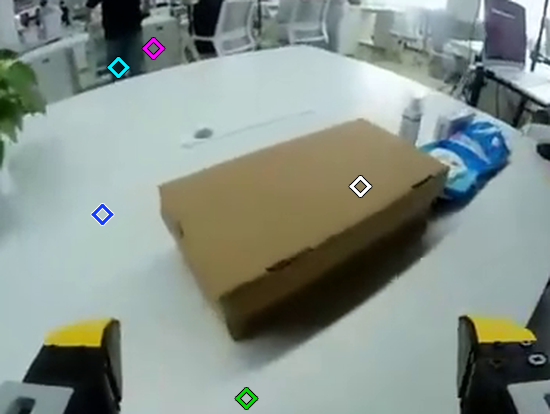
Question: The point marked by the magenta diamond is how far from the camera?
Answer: 2595 millimeters

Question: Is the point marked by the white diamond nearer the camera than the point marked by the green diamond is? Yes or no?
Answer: no

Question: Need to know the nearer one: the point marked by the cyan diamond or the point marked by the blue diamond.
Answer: the point marked by the blue diamond

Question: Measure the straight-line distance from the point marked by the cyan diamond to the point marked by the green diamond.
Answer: 2912 millimeters

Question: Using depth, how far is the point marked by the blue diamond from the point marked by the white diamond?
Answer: 363 millimeters

